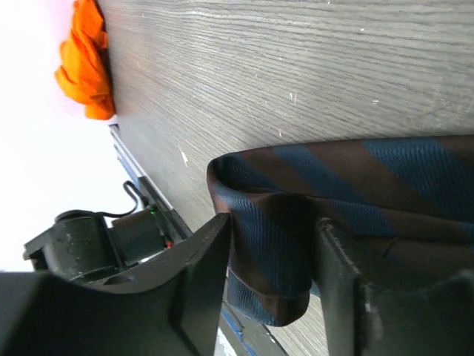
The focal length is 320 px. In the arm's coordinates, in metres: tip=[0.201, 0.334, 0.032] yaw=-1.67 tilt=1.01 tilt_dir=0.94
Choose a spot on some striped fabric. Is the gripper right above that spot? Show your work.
Striped fabric: pixel (456, 203)
Spot straight below the gripper: (305, 207)
Offset right in the image ≈ 0.072 m
Offset up in the image ≈ 0.036 m
Image right, in the arm's axes = (cos(yaw), sin(yaw)) = (cos(-1.67), sin(-1.67)) = (-0.099, -0.995)
Image up, in the arm's axes = (-sin(yaw), cos(yaw)) = (0.995, -0.099)
Move = offset right × image right + offset up × image up = 0.072 × (-0.099, -0.995) + 0.036 × (0.995, -0.099) = (0.029, -0.075) m
New position = tip + move = (0.201, 0.334) + (0.029, -0.075) = (0.230, 0.259) m
Length of the move = √(0.029² + (-0.075)²) = 0.080 m
Lined up (within 0.02 m)? 0.080 ≥ 0.02, so no
